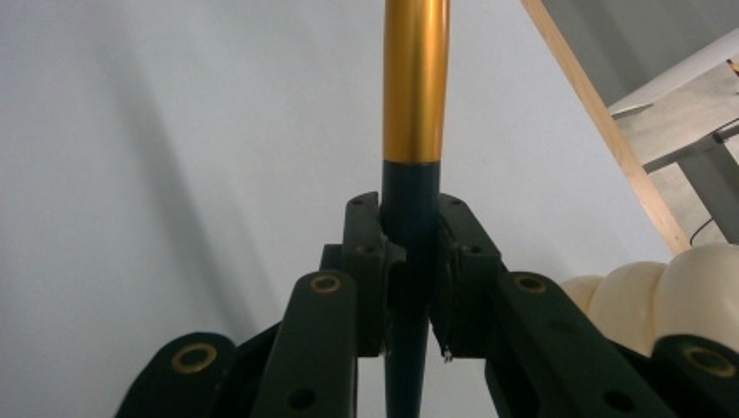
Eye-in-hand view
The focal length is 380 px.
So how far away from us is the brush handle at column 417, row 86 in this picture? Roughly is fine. 0.08 m
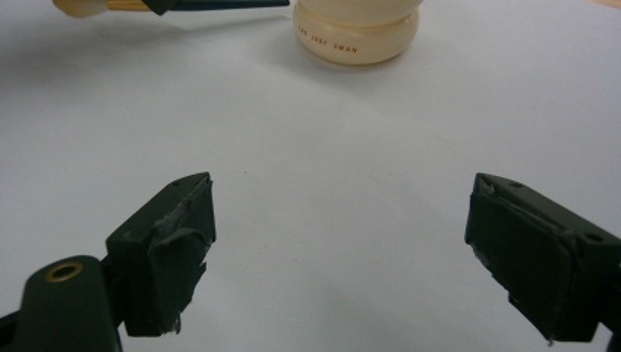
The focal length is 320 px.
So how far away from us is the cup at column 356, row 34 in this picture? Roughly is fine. 0.23 m
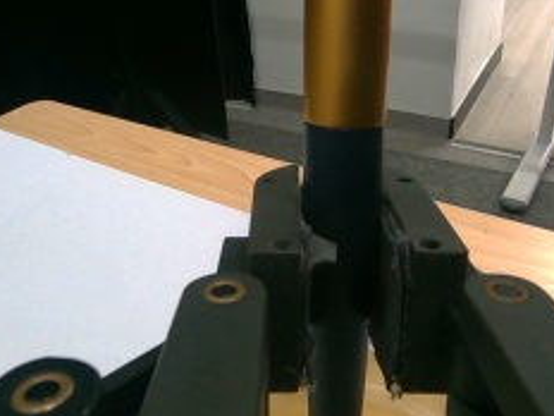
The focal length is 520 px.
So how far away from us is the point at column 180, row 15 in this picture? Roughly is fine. 1.36 m
